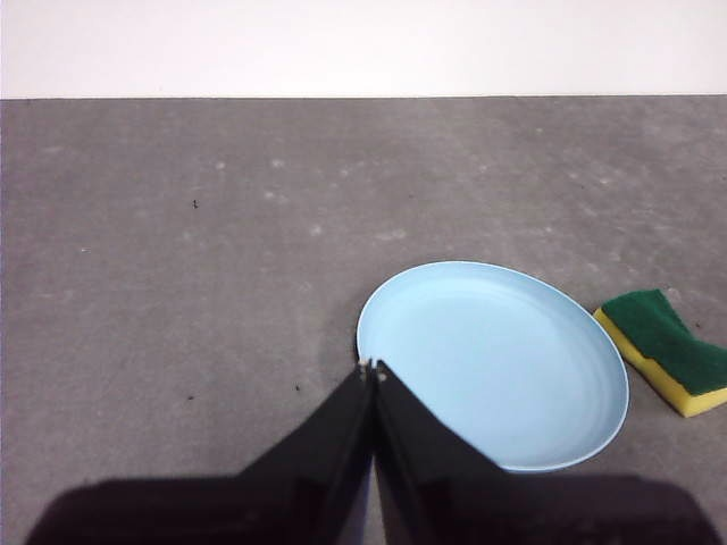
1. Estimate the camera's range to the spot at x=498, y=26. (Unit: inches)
30.7 in
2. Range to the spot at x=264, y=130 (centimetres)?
68.5 cm
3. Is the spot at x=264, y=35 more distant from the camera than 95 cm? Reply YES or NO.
NO
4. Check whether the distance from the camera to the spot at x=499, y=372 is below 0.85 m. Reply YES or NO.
YES
